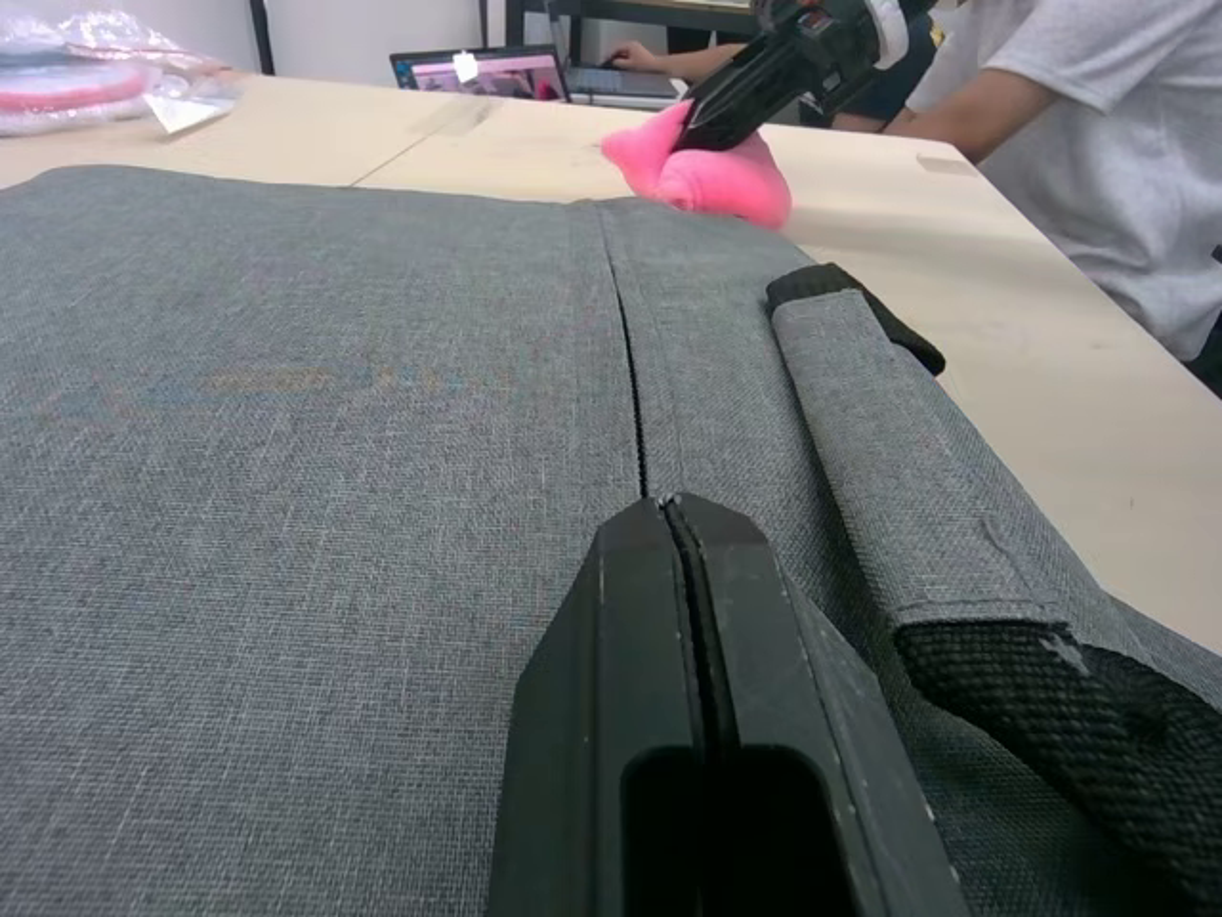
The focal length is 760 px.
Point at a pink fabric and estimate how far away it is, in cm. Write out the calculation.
Location: (736, 182)
Endpoints: (617, 134), (786, 187)
Size in the image = sqrt((786 - 617)^2 + (187 - 134)^2) = 177 px
Physical size: about 8.4 cm
Distance = focal length * physical size / size in the image = 760 * 8.4 / 177 = 36.1 cm
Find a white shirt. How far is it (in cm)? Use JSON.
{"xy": [1114, 170], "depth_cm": 83.4}
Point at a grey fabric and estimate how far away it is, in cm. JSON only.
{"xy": [319, 447], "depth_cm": 12.5}
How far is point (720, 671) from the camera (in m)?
0.063
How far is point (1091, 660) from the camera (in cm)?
7.7
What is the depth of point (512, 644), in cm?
9.9
